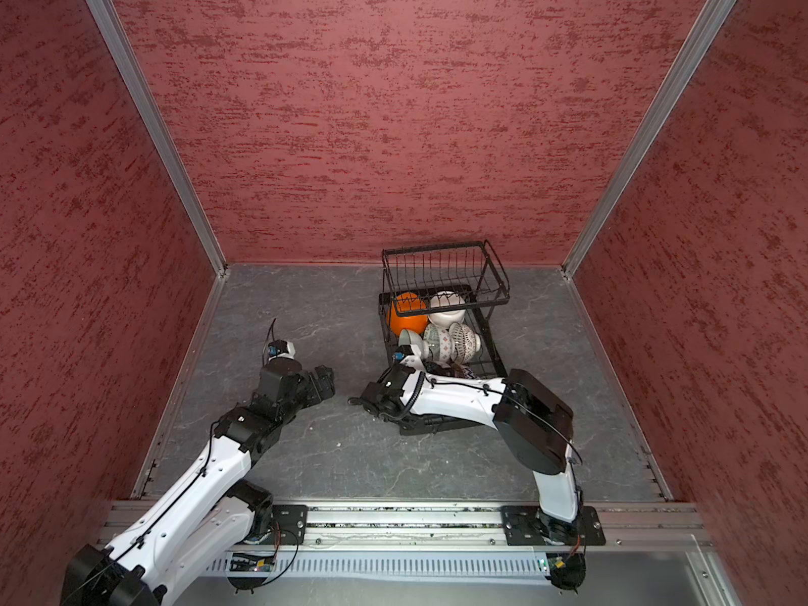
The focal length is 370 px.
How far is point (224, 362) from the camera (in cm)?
100.1
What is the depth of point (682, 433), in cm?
81.2
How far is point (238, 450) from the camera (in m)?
0.53
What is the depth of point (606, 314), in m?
1.09
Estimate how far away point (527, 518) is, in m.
0.76
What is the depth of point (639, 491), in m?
0.81
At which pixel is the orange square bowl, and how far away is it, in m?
(418, 324), 1.006 m
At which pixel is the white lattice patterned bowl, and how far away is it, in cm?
(464, 343), 92.0 cm
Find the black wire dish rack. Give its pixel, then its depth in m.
(418, 282), 0.929 m
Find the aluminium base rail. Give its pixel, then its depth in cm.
(330, 524), 76.4 cm
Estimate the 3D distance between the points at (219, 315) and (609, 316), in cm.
116.3
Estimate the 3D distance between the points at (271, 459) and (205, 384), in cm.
28.6
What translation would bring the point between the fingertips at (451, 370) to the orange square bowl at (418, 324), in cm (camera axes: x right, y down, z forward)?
-5.9, -9.6, 15.0
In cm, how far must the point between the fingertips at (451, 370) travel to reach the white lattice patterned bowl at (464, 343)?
9.7
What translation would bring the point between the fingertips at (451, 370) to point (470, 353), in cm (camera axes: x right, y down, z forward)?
6.4, -2.9, 7.1
